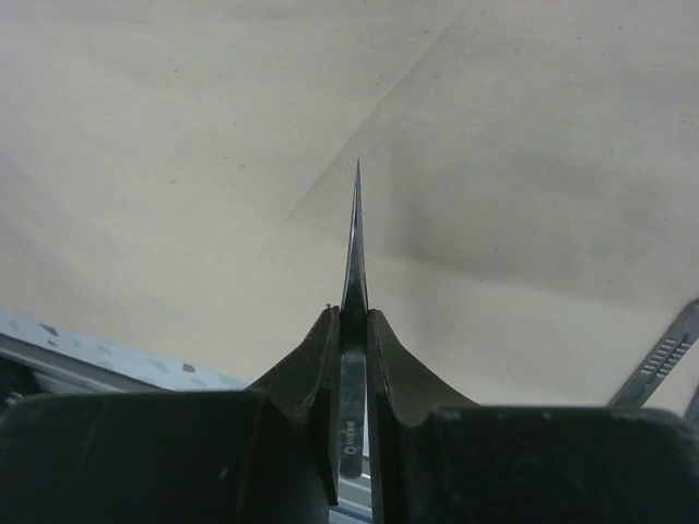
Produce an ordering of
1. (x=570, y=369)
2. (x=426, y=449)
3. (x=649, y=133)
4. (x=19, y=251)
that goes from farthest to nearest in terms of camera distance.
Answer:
(x=19, y=251)
(x=570, y=369)
(x=649, y=133)
(x=426, y=449)

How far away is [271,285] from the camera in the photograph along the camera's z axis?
0.201 metres

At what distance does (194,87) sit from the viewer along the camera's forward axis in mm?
152

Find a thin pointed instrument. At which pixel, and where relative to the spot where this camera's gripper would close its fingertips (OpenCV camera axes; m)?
(356, 224), offset (0.001, -0.033, -0.005)

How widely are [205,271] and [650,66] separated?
18.7cm

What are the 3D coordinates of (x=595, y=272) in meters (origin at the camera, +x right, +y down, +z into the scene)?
(0.085, 0.001, 0.152)

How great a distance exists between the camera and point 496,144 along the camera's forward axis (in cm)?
13.5

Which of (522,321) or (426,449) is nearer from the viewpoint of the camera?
(426,449)

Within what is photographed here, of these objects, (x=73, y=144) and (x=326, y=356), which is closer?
(x=326, y=356)

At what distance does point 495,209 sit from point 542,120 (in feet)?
0.106

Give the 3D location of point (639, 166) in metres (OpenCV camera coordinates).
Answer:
(0.084, -0.031, 0.127)

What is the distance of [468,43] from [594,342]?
0.123 m

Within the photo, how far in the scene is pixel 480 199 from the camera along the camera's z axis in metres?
0.147

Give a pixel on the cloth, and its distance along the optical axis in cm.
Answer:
[164,142], 17.0 cm

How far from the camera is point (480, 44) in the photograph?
0.120m

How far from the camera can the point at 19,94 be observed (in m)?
0.175

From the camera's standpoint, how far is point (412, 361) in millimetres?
97

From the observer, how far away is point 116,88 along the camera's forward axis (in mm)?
161

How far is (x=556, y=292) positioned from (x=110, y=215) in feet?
0.657
